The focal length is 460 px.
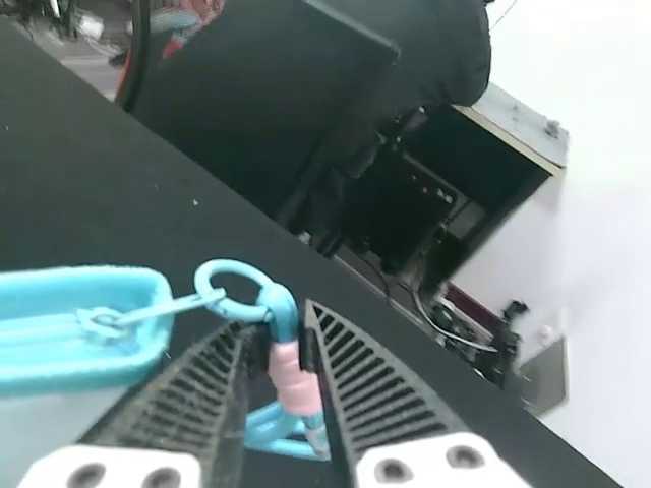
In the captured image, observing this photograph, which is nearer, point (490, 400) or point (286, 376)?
point (286, 376)

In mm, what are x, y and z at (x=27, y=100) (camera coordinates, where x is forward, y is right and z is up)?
(421, -280, 133)

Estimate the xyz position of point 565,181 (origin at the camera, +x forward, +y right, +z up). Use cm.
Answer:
(134.7, 68.0, 18.4)

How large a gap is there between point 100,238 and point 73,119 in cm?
15.0

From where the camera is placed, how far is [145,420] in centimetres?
8.4

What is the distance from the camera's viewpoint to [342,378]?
9.9cm

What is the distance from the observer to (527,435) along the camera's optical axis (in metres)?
0.42

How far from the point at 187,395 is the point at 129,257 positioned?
11.30 inches

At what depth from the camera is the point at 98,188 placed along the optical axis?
1.246 feet

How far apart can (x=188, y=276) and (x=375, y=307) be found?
0.18 meters

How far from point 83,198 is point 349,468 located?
35.8 cm

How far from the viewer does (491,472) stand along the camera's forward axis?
7.3cm

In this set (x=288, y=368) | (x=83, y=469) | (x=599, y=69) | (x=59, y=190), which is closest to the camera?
(x=83, y=469)

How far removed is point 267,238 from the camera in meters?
0.43

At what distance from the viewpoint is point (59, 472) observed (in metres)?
0.07

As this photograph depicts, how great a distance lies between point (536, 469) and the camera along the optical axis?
0.39 meters

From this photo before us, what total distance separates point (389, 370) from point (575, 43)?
147.0 centimetres

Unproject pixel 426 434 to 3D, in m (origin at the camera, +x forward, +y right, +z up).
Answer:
(0.085, 0.017, -0.035)

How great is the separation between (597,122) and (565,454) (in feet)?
3.71

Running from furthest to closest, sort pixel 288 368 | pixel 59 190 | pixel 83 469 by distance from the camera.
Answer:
pixel 59 190 → pixel 288 368 → pixel 83 469

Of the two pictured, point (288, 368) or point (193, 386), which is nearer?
point (193, 386)

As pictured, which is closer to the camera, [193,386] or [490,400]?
[193,386]

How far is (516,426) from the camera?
41.8 cm
